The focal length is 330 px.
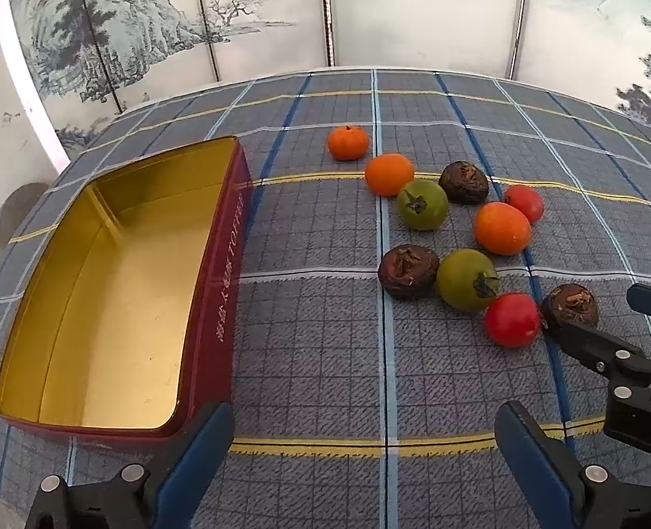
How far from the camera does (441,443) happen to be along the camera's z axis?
13.7cm

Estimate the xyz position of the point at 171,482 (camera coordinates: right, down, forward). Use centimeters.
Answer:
(-3.9, 5.0, 6.1)

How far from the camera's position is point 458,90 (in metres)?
0.417

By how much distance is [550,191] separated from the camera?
0.823 feet

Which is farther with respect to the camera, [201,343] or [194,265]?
[194,265]

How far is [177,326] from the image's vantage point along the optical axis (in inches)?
7.94

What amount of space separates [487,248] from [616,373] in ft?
0.403

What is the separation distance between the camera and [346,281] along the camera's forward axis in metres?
0.208

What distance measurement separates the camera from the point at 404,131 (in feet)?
1.089

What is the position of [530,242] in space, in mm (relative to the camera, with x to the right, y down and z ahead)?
(150, -20, 212)

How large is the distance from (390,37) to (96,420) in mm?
939

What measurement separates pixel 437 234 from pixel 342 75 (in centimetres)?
39.3

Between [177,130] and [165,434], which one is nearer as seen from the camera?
[165,434]

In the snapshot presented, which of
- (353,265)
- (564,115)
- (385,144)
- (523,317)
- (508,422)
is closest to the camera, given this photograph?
(508,422)

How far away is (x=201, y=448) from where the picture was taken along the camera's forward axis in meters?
0.078

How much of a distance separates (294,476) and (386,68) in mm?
586

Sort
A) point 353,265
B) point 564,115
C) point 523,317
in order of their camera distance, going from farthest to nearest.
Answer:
point 564,115
point 353,265
point 523,317

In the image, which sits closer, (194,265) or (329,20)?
(194,265)

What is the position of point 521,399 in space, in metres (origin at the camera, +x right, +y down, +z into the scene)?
(0.103, 0.069, 0.143)

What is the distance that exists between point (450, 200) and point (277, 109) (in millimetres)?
276

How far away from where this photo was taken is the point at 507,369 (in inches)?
6.11

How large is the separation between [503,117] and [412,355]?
357mm

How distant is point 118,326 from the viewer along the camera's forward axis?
0.687 feet
